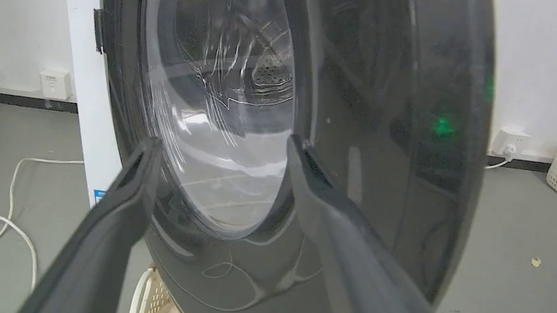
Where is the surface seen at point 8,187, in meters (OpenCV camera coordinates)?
(-0.700, 0.088, 0.721)

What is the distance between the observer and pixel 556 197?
47.03 inches

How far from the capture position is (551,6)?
0.98 meters

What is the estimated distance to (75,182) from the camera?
2.569ft

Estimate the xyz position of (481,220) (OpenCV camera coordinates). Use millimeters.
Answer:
(589, 185, 1011)

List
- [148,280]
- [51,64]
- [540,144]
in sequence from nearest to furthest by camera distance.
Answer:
[148,280], [51,64], [540,144]

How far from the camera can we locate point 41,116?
1.01m

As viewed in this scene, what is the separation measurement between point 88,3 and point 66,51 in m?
0.72

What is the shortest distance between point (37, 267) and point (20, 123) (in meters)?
0.67

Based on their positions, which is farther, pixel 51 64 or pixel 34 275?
pixel 51 64

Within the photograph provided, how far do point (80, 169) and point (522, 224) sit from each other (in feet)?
4.30

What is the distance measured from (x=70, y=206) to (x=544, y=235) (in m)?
1.32

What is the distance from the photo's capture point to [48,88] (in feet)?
3.28

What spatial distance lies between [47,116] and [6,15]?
14.36 inches

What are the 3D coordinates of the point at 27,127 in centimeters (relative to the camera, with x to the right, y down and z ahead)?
(-85.5, -9.2, 94.5)

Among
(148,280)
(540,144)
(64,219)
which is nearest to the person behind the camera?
(148,280)

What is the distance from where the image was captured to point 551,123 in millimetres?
1228

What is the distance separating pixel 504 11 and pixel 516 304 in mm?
808

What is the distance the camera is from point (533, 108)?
46.72 inches

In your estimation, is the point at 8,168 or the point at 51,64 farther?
the point at 51,64

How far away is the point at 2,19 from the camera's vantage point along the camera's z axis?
0.87 metres

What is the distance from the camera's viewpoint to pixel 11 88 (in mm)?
1004

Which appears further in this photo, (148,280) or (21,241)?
(21,241)
